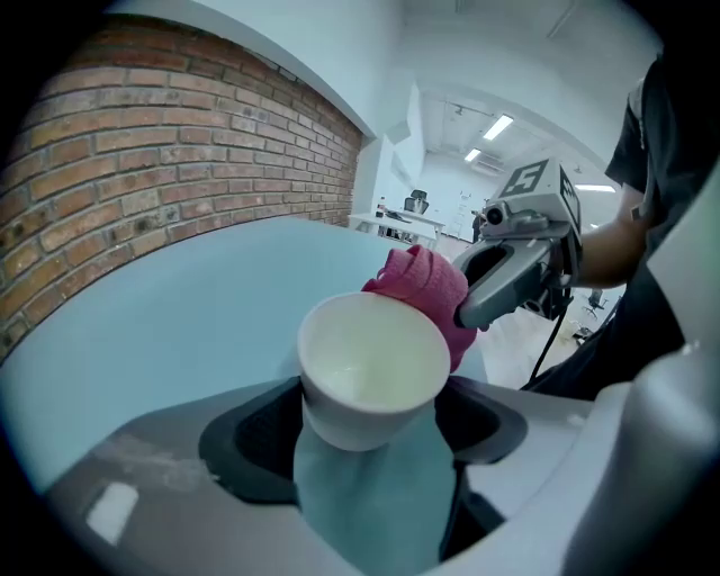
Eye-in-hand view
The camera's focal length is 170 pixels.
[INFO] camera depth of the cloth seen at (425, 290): 4.1 in
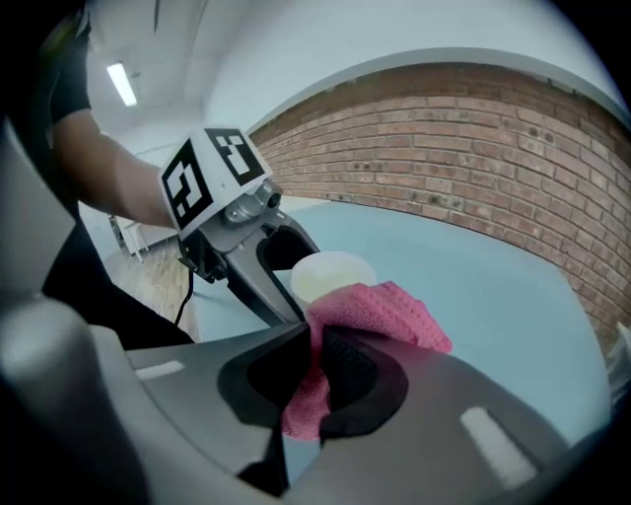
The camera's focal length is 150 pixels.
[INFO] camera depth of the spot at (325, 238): 17.5 in
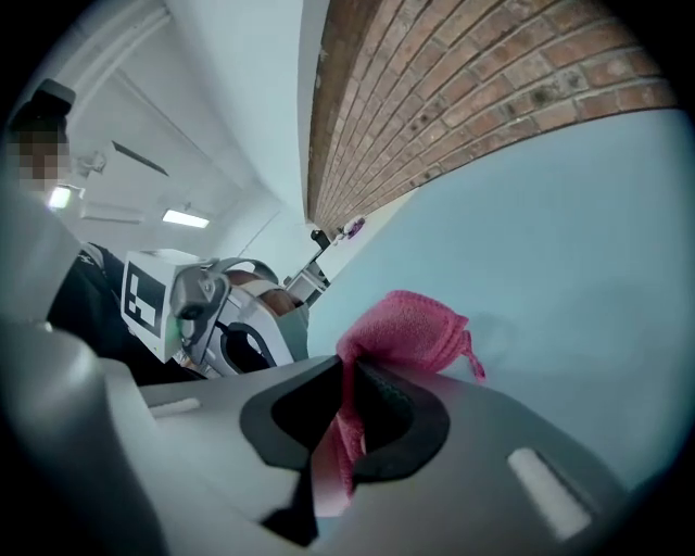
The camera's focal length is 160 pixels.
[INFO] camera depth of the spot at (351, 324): 12.8 in
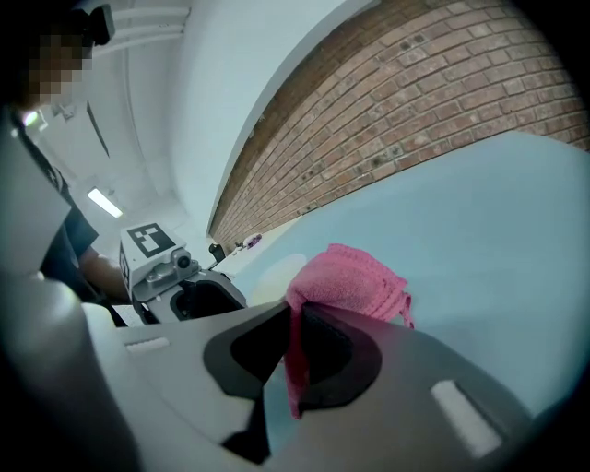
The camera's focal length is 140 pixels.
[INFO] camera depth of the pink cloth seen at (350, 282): 3.9 in
